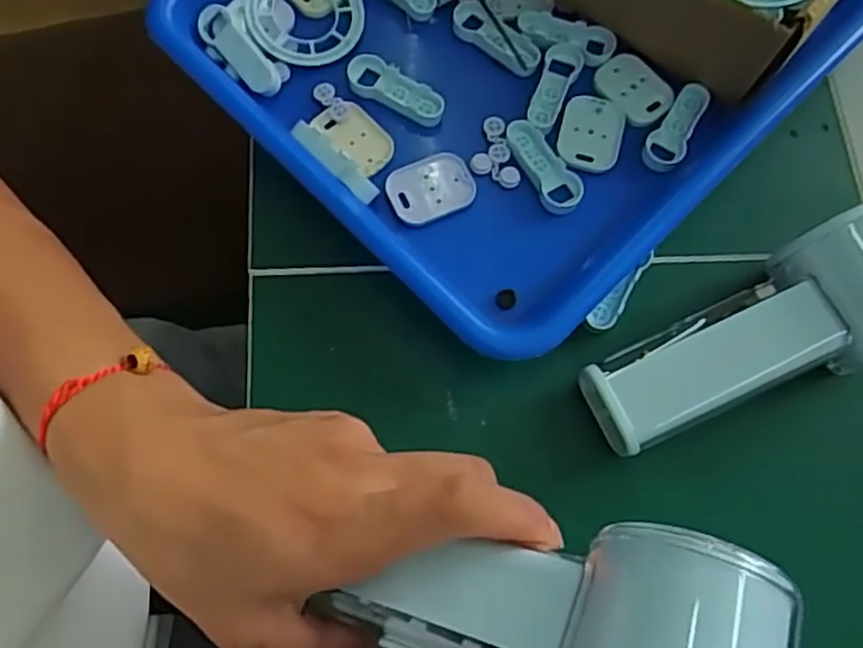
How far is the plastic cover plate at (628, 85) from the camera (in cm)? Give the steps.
Opposite edges: (605, 62), (662, 116)
Real size ≈ 3.9 cm
Apparent size = sqrt((662 - 605)^2 + (116 - 62)^2) = 79 px
Focal length ≈ 720 px
Distance = focal length * real size / apparent size = 720 * 3.9 / 79 = 35.5 cm
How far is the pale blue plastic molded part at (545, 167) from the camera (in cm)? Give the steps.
Opposite edges: (506, 127), (575, 207)
Real size ≈ 5.0 cm
Apparent size = sqrt((575 - 506)^2 + (207 - 127)^2) = 106 px
Distance = focal length * real size / apparent size = 720 * 5.0 / 106 = 34.0 cm
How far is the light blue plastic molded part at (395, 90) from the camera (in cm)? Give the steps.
Opposite edges: (347, 65), (443, 113)
Real size ≈ 5.2 cm
Apparent size = sqrt((443 - 347)^2 + (113 - 65)^2) = 107 px
Distance = focal length * real size / apparent size = 720 * 5.2 / 107 = 35.0 cm
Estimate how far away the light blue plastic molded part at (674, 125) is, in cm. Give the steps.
Opposite edges: (706, 89), (649, 168)
Real size ≈ 4.7 cm
Apparent size = sqrt((706 - 649)^2 + (168 - 89)^2) = 97 px
Distance = focal length * real size / apparent size = 720 * 4.7 / 97 = 34.9 cm
